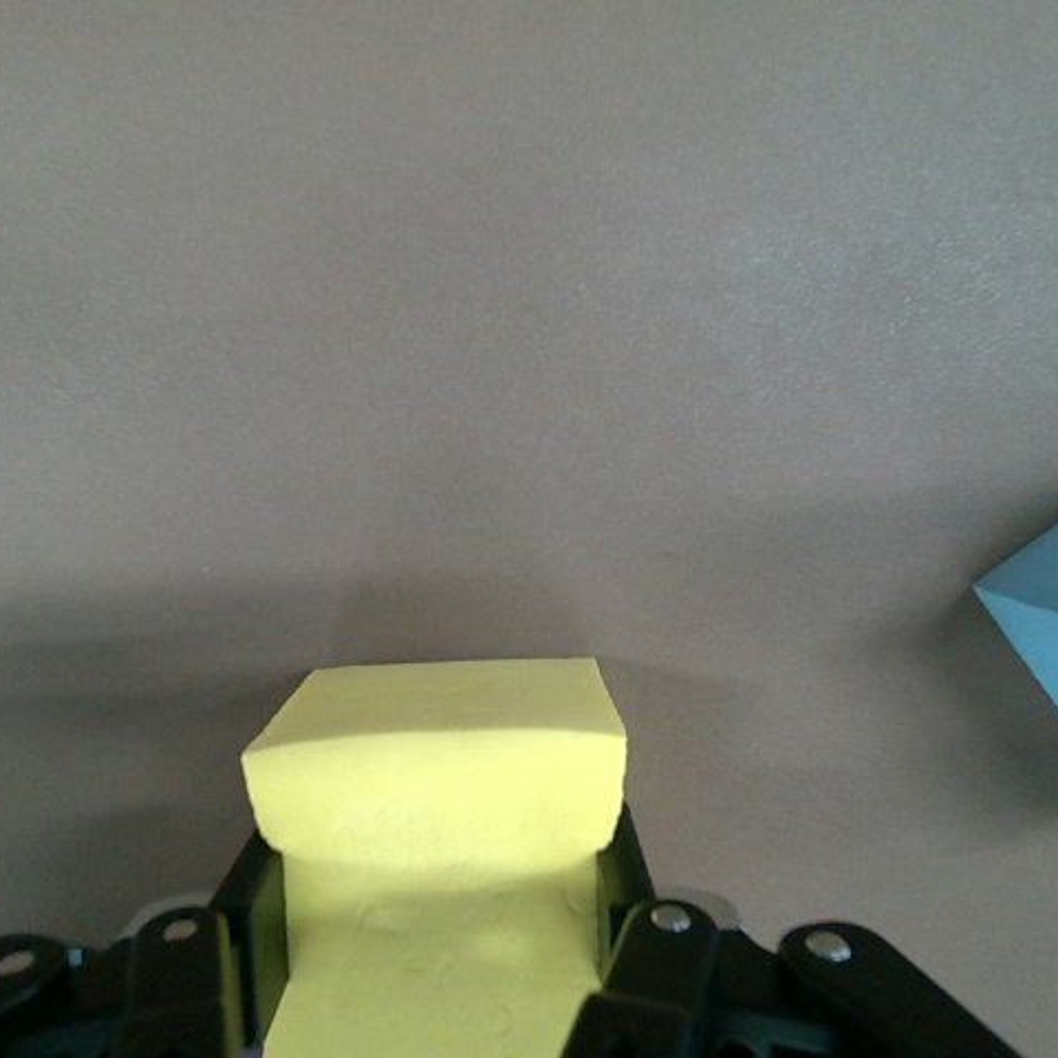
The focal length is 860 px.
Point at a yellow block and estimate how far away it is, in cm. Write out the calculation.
Location: (437, 803)
Edges: (285, 864), (594, 857)
Size in the image = √((594 - 285)² + (864 - 857)²) = 309 px
True size ≈ 5.0 cm
Distance = focal length · true size / size in the image = 860 · 5.0 / 309 = 13.9 cm
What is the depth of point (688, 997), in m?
0.097
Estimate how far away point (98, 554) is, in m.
0.197
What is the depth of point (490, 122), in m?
0.185
